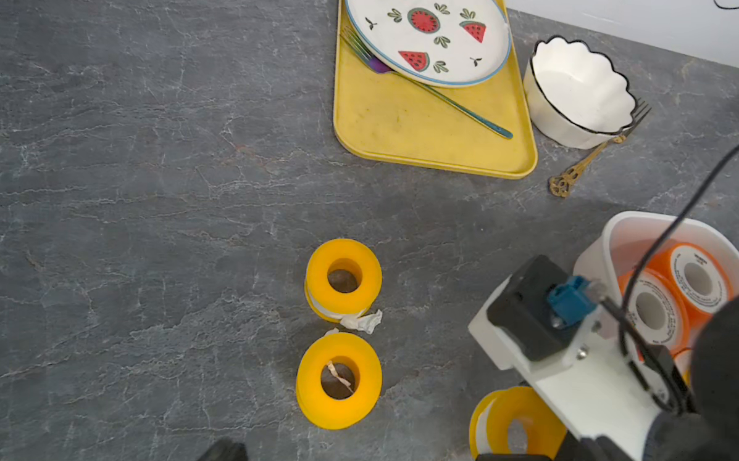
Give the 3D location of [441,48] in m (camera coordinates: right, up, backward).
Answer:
(0.086, 0.200, -0.477)

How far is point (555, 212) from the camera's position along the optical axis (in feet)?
1.39

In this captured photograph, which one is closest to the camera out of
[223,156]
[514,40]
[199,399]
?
[199,399]

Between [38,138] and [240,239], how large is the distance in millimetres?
171

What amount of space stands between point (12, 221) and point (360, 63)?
31.9 centimetres

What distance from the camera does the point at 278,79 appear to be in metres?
0.42

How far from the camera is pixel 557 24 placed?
1.877ft

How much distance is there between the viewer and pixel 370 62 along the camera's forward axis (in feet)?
1.47

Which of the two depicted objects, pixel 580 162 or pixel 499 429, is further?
pixel 580 162

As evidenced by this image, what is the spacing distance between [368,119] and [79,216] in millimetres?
250

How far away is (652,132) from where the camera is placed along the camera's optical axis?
20.26 inches

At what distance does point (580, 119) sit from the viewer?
482 millimetres

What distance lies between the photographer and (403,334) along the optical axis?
13.27 inches

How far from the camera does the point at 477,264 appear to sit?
37.8 cm

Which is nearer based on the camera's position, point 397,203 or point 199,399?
point 199,399

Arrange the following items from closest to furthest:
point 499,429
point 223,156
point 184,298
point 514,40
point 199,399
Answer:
point 499,429 < point 199,399 < point 184,298 < point 223,156 < point 514,40

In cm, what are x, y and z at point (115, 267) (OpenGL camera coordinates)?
(-18.0, -2.5, -31.9)

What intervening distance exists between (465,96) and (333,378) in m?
0.32

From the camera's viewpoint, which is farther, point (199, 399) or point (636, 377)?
point (199, 399)

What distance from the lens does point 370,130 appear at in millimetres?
414

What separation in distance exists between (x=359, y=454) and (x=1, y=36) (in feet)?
1.43

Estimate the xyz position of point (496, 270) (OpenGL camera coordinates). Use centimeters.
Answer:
(12.0, -3.6, -37.9)

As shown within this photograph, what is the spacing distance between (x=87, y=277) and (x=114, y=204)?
0.184 feet
